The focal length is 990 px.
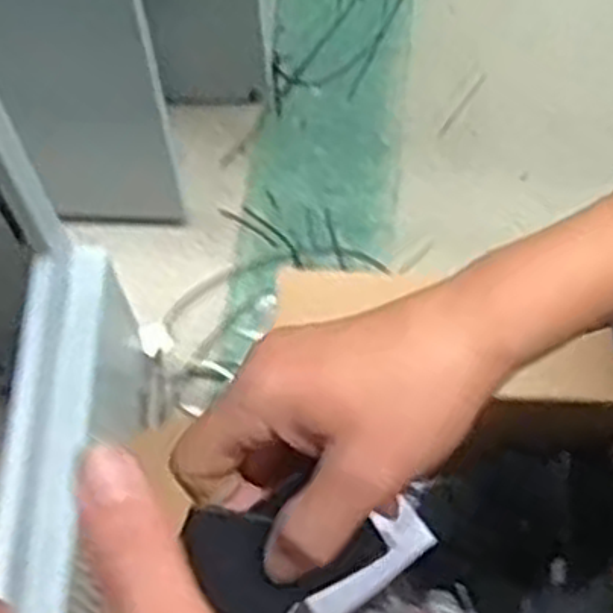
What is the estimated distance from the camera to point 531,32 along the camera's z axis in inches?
41.58

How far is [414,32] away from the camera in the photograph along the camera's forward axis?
1066 millimetres

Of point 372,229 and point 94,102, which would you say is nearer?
point 94,102

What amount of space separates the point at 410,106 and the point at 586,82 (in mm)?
197

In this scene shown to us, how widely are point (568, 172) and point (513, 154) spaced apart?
0.059 metres

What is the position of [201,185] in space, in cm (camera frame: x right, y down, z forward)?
(-10.1, -11.7, 98.7)

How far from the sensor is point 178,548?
29.5 centimetres

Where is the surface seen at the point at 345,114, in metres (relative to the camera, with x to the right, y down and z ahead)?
(0.040, -0.197, 1.028)

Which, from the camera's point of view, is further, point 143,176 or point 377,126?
point 377,126

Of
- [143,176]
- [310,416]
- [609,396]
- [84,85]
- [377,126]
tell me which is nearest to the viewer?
[310,416]

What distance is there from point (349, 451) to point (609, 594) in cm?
42.6

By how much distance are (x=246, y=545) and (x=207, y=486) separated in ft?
0.097

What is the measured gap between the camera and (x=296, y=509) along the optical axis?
371mm

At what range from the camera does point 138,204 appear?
0.942 m

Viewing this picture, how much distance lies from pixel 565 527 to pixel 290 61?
0.577 m

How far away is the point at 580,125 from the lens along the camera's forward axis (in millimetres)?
1017

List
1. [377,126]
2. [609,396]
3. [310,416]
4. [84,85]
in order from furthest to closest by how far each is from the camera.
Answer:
[377,126], [84,85], [609,396], [310,416]

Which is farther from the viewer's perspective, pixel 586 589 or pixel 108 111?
pixel 108 111

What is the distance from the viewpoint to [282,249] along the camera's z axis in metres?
0.950

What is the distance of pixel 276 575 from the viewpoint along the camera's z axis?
396 mm

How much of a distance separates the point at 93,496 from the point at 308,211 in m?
0.685

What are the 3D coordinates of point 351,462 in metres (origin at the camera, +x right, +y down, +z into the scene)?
(0.016, 0.057, 0.363)

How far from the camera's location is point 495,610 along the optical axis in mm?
751
